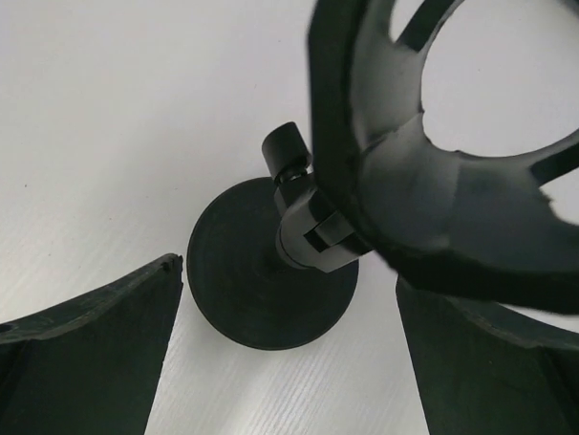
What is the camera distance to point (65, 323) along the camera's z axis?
81 millimetres

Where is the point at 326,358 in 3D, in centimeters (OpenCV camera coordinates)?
(2.5, 9.4, 24.9)

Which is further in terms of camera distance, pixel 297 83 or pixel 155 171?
pixel 297 83

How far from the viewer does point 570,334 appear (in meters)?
0.076

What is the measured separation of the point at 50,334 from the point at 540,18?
0.435 m

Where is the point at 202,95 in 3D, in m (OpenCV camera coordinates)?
(-0.064, -0.089, 0.275)

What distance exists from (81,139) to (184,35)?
108mm

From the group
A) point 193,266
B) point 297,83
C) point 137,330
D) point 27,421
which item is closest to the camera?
point 27,421

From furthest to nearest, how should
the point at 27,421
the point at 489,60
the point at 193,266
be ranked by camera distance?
the point at 489,60 > the point at 193,266 > the point at 27,421

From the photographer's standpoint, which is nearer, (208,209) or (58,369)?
(58,369)

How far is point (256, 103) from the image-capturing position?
11.01 inches

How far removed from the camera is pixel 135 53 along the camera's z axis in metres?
0.274

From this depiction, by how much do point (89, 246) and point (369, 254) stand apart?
0.189 meters

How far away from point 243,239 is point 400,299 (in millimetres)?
133

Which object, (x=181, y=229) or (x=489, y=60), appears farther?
(x=489, y=60)

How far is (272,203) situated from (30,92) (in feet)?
0.601

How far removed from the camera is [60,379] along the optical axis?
7.4 centimetres

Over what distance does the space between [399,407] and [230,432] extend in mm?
113

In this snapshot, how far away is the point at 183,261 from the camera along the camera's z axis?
0.249m

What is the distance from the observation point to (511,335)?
0.244ft

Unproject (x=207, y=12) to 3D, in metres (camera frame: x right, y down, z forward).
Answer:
(-0.063, -0.158, 0.289)

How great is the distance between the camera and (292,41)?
0.968ft

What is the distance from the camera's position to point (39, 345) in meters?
0.068
